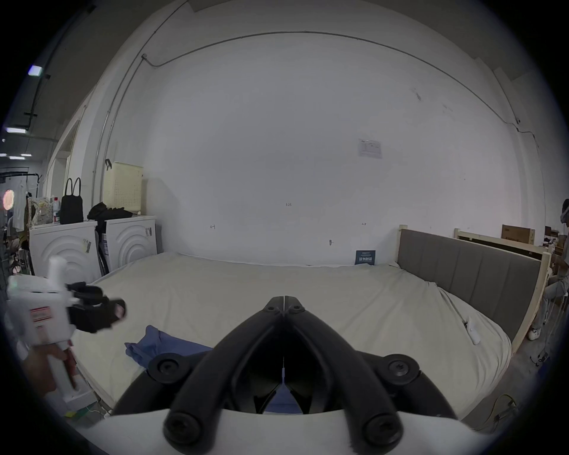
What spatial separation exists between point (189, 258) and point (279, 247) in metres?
0.745

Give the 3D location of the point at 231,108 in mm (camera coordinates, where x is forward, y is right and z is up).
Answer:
(1259, -492, 1108)

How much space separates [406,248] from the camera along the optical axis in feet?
3.461

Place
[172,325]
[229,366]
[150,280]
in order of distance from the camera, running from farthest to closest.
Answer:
[150,280]
[172,325]
[229,366]

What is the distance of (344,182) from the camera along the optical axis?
125.1 centimetres

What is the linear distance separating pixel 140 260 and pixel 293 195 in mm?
1321

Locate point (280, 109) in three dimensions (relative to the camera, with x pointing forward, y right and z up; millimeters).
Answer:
(1231, -35, 1025)

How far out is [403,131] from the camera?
45.22 inches

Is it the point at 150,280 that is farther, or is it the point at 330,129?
the point at 330,129

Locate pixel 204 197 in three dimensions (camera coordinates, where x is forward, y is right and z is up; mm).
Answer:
(1352, -702, 269)

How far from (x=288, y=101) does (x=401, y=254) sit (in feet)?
5.240

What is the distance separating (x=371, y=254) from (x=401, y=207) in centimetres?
49.6

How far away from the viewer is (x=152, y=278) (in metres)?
0.757

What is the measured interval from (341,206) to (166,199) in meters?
1.618

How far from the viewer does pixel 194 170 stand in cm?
133.8

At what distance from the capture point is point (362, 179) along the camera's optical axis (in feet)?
4.055

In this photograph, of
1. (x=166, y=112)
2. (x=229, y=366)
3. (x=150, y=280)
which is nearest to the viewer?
(x=229, y=366)

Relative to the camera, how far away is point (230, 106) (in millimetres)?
1258

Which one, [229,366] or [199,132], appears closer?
[229,366]

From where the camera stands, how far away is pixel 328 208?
50.35 inches

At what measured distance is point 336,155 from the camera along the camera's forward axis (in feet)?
4.054

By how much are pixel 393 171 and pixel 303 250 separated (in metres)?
1.036

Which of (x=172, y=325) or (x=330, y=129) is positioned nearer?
(x=172, y=325)
